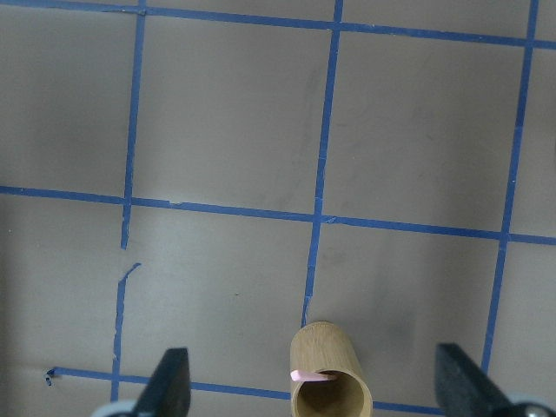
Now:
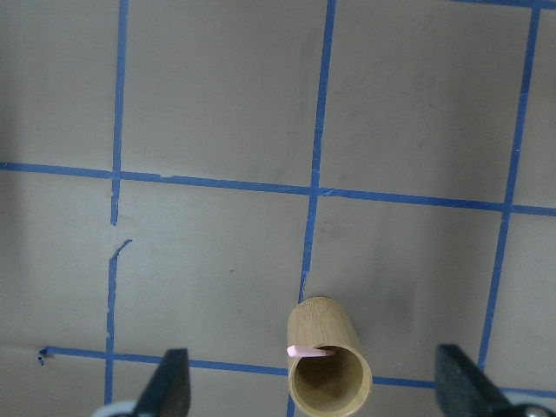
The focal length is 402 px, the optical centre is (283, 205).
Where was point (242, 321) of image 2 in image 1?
[246, 345]
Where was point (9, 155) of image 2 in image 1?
[25, 182]
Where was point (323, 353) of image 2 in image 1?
[325, 377]
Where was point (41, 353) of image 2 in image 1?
[48, 373]
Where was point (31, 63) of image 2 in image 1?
[50, 95]
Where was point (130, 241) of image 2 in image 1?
[139, 264]
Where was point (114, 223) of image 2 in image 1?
[124, 247]
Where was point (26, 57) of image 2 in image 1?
[45, 89]
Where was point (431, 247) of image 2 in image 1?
[430, 273]
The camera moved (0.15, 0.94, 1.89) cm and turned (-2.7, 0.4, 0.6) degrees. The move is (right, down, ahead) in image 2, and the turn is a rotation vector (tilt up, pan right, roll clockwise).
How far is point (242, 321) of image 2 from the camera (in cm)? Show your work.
Match in image 1: (246, 345)
Lens distortion: small
Corrected for the turn = (246, 345) rotated by (2.7, -0.4, -0.6) degrees = (245, 325)
Disparity in y = 325 - 321 = 4 px, too small to triangulate
Depth: about 51.6 cm
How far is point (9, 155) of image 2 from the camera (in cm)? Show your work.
Match in image 1: (25, 182)
Lens distortion: small
Corrected for the turn = (25, 182) rotated by (2.7, -0.4, -0.6) degrees = (20, 166)
Disparity in x = 20 - 9 = 11 px
Pixels from centre = 20 - 283 = -263 px
Depth = (focal length * move right - pixels from centre * move ahead) / disparity = (402 * 0.15 - (-263) * 1.89) / 11 = (60.3 - (-497.07)) / 11 = 557.37 / 11 = 50.7 cm
